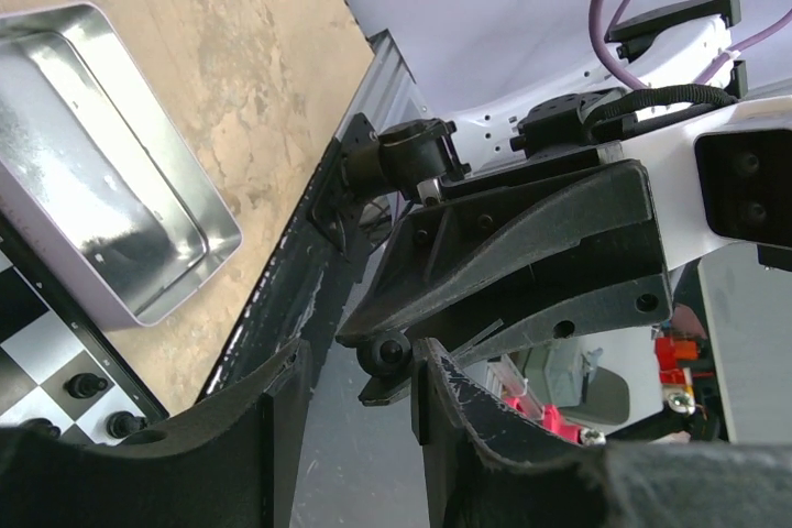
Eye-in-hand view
Query: What lateral correction lines the TCP up with the silver metal tray @ [40, 77]?
A. 9 inches left B. 9 inches right
Result: A. 9 inches left
Query: What lateral correction lines the TCP up with the black pawn @ [85, 384]?
A. 7 inches right B. 7 inches left
Result: B. 7 inches left
Query: What's the forward offset of the silver metal tray @ [40, 77] from the fingertips along the tool axis?
A. 9 inches B. 18 inches
Result: A. 9 inches
